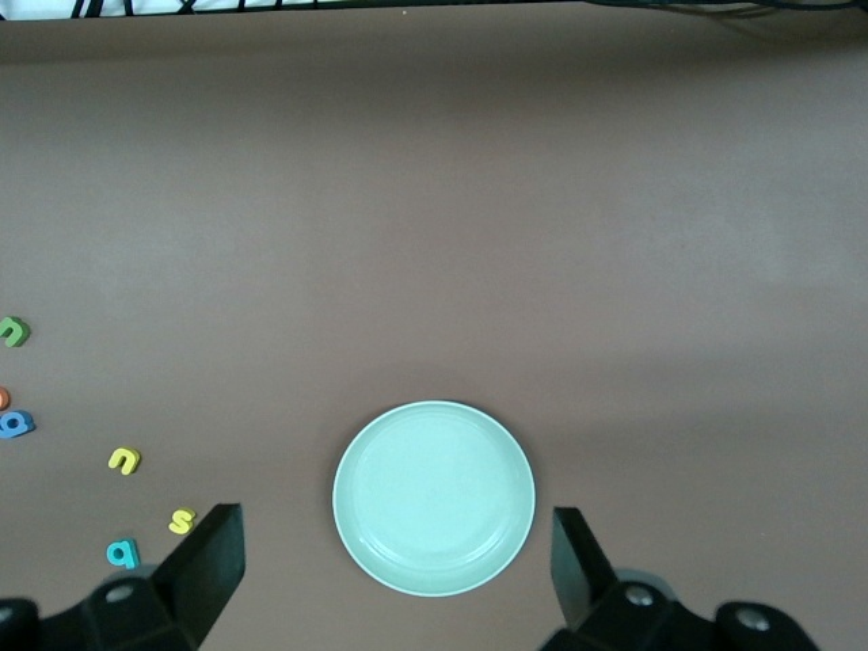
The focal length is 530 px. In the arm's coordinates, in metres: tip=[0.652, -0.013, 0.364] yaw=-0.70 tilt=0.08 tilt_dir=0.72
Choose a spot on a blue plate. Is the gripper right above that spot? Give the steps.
Blue plate: at (431, 501)
Where the gripper would land: (418, 374)
Error right in the image ~ 0.012 m
Error up in the image ~ -0.130 m
Image right, in the arm's axes = (cos(yaw), sin(yaw)) = (cos(-0.70), sin(-0.70)) = (0.765, -0.644)
Image up, in the arm's axes = (-sin(yaw), cos(yaw)) = (0.644, 0.765)
Move = error right * image right + error up * image up = 0.012 * (0.765, -0.644) + (-0.130) * (0.644, 0.765) = (-0.075, -0.107) m
Goal = tip + move = (0.652, -0.013) + (-0.075, -0.107) = (0.577, -0.120) m
Distance to move = sqrt((-0.075)**2 + (-0.107)**2) = 0.131 m
Lined up (within 0.02 m)? 0.131 >= 0.02, so no
